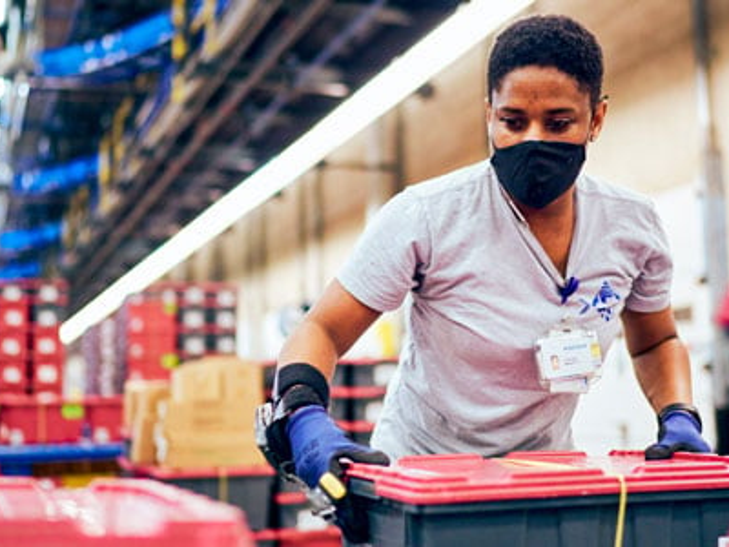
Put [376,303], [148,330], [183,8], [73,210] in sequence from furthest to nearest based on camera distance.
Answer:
[73,210] > [148,330] > [183,8] > [376,303]

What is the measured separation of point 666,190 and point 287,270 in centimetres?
729

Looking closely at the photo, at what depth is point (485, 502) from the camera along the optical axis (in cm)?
132

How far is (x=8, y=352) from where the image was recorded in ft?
28.0

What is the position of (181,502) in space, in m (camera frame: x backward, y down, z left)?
(-1.06, 0.25, 0.20)

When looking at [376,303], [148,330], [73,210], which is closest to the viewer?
[376,303]

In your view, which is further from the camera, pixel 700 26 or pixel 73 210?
pixel 73 210

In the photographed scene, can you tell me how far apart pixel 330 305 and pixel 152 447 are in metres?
5.07

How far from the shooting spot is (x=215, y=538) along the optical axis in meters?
0.92

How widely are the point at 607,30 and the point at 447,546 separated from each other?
4976 millimetres

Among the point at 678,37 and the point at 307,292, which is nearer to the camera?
the point at 678,37

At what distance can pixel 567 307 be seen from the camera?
194 cm

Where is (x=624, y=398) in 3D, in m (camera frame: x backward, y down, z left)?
(-5.56, 0.72, -1.49)

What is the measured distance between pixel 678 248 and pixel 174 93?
3.92 m

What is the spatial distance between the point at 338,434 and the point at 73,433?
7.17 m

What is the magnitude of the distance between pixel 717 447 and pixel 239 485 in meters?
2.87

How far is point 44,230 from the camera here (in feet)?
54.9

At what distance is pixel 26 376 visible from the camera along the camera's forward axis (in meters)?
8.63

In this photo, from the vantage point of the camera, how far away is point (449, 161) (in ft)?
25.2

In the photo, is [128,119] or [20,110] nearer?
[20,110]

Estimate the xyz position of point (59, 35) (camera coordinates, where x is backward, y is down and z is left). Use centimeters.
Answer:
(-734, -180, 232)

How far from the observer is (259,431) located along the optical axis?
6.20ft

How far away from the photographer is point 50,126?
34.8 ft
